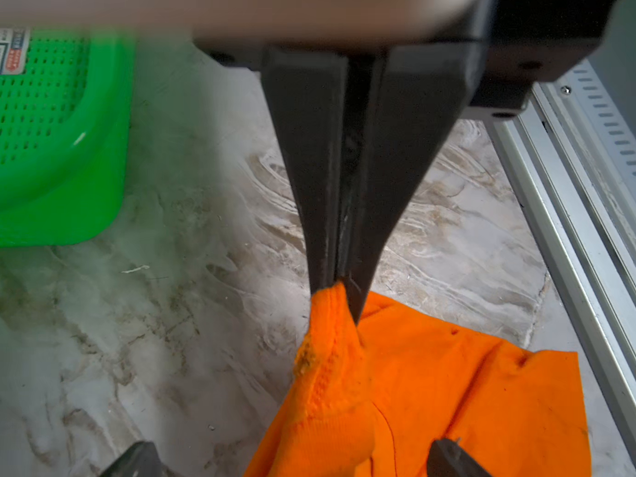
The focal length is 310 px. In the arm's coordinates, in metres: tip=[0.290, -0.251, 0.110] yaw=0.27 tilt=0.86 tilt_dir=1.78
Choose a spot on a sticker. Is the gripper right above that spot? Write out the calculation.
Sticker: pixel (5, 42)
Where the gripper would land: (297, 453)
Error right in the picture ≈ -0.239 m
Error up in the picture ≈ 0.283 m
Picture right, in the arm's axes = (cos(yaw), sin(yaw)) = (cos(0.27), sin(0.27)) = (0.964, 0.267)
Picture up, in the arm's axes = (-sin(yaw), cos(yaw)) = (-0.267, 0.964)
Move = error right × picture right + error up × picture up = -0.239 × (0.964, 0.267) + 0.283 × (-0.267, 0.964) = (-0.306, 0.209) m
New position = tip + move = (0.290, -0.251) + (-0.306, 0.209) = (-0.016, -0.042) m
Distance to move = √((-0.306)² + 0.209²) = 0.371 m
Lined up (within 0.02 m)? 0.371 ≥ 0.02, so no
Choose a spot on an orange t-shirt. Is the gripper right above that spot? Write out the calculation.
Orange t-shirt: pixel (404, 379)
Where the gripper would land: (297, 453)
Error right in the picture ≈ 0.071 m
Error up in the picture ≈ 0.028 m
Picture right, in the arm's axes = (cos(yaw), sin(yaw)) = (cos(0.27), sin(0.27)) = (0.964, 0.267)
Picture up, in the arm's axes = (-sin(yaw), cos(yaw)) = (-0.267, 0.964)
Move = error right × picture right + error up × picture up = 0.071 × (0.964, 0.267) + 0.028 × (-0.267, 0.964) = (0.061, 0.046) m
New position = tip + move = (0.290, -0.251) + (0.061, 0.046) = (0.351, -0.205) m
Distance to move = √(0.061² + 0.046²) = 0.076 m
Lined up (within 0.02 m)? 0.076 ≥ 0.02, so no
